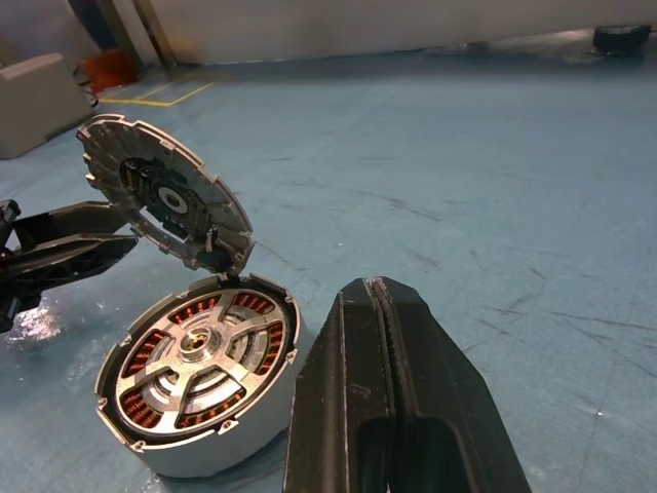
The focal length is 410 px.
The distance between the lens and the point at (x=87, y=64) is 95.2 centimeters.
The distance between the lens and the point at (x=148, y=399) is 16.9 centimeters.
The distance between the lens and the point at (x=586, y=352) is 16.8 centimeters.
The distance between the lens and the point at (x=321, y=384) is 6.5 centimeters.
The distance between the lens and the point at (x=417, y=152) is 34.5 centimeters.
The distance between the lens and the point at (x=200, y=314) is 20.2 centimeters.
